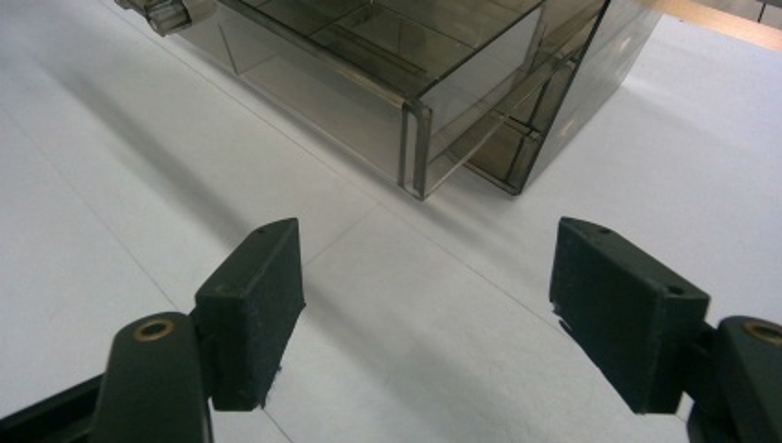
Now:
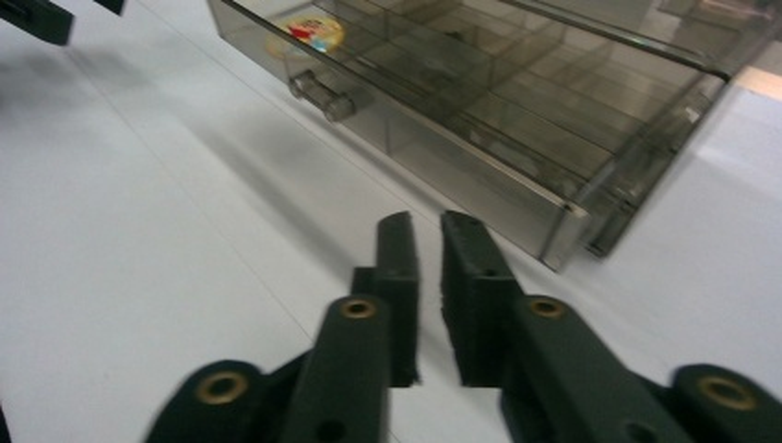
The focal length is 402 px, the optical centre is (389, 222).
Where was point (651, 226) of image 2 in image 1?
[570, 159]
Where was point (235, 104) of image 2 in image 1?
[107, 41]
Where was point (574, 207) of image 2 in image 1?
[415, 107]
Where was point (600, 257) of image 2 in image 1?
[513, 195]
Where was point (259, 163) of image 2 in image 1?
[130, 107]
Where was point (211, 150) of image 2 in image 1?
[71, 94]
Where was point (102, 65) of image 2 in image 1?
out of view
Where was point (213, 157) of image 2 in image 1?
[73, 103]
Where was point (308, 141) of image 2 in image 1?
[193, 81]
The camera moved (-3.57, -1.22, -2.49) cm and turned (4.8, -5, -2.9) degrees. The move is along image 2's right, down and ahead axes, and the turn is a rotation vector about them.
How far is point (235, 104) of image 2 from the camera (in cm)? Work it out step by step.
In image 1: (107, 41)
Lens distortion: small
Corrected for the turn = (107, 41) rotated by (-4.8, 5, 2.9) degrees = (172, 76)
Shift in x = 172 - 235 = -63 px
Pixels from centre = 172 - 389 = -217 px
Depth = (focal length * move right - pixels from centre * move ahead) / shift = (402 * (-3.57) - (-217) * (-2.49)) / (-63) = (-1435.14 - 540.33) / (-63) = -1975.47 / (-63) = 31.4 cm
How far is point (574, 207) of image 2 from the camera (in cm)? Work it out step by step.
In image 1: (415, 107)
Lens distortion: small
Corrected for the turn = (415, 107) rotated by (-4.8, 5, 2.9) degrees = (455, 144)
Shift in x = 455 - 574 = -119 px
Pixels from centre = 455 - 389 = 66 px
Depth = (focal length * move right - pixels from centre * move ahead) / shift = (402 * (-3.57) - 66 * (-2.49)) / (-119) = (-1435.14 - (-164.34)) / (-119) = -1270.8 / (-119) = 10.7 cm
